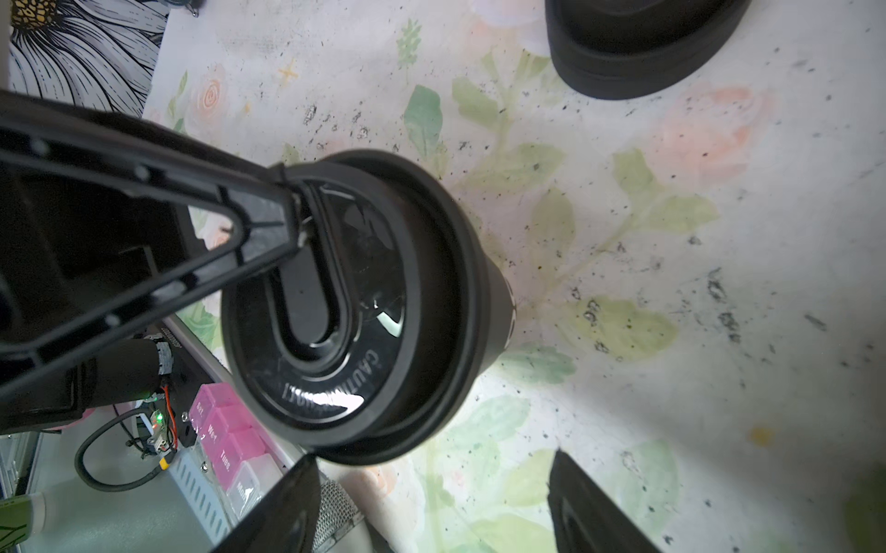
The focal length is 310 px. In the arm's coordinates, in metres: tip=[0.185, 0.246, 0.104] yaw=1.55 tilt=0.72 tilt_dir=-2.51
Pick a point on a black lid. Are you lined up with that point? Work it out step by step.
Black lid: at (625, 47)
Where the gripper would land, going straight down: (515, 397)
Error right in the picture ≈ 0.060 m
Error up in the picture ≈ 0.156 m
Picture right, in the arm's axes = (cos(yaw), sin(yaw)) = (cos(1.55), sin(1.55)) = (0.021, 1.000)
Picture up, in the arm's axes = (-sin(yaw), cos(yaw)) = (-1.000, 0.021)
Move = error right × picture right + error up × picture up = 0.060 × (0.021, 1.000) + 0.156 × (-1.000, 0.021) = (-0.155, 0.063) m
New position = tip + move = (0.185, 0.246) + (-0.155, 0.063) = (0.030, 0.309) m
Distance to move = √((-0.155)² + 0.063²) = 0.167 m
Lined up (within 0.02 m)? 0.167 ≥ 0.02, so no
